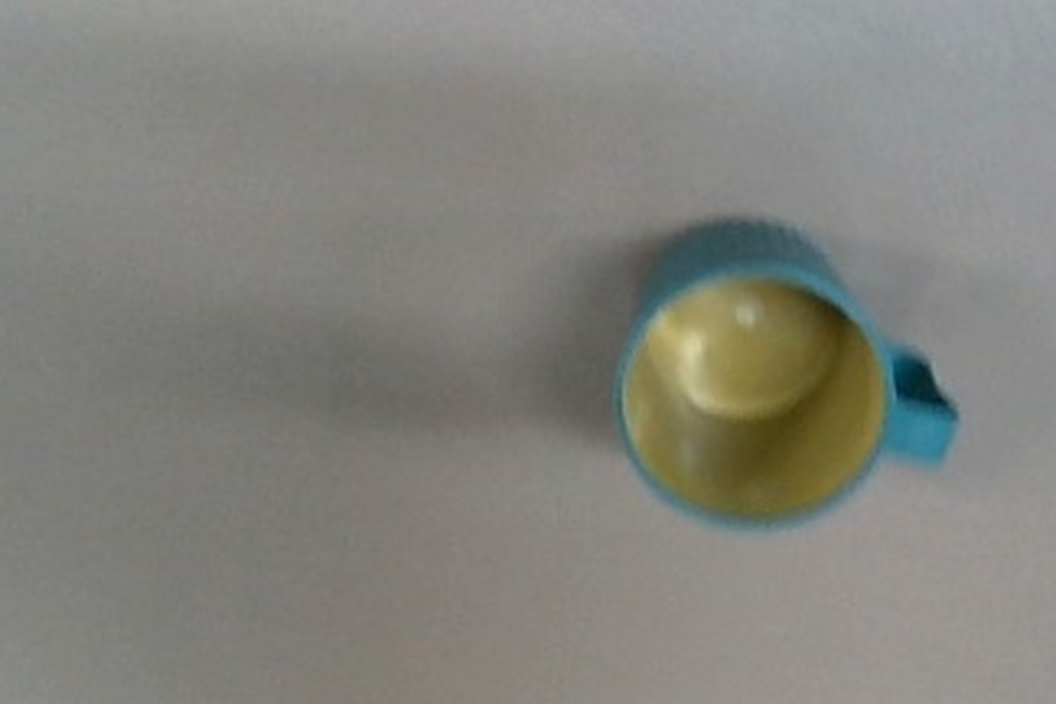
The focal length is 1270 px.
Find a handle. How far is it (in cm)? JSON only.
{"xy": [927, 422], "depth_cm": 39.5}
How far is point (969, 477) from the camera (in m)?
0.467
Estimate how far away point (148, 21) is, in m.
0.434
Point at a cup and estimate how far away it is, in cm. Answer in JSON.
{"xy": [767, 392], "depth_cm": 45.0}
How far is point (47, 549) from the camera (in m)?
0.509
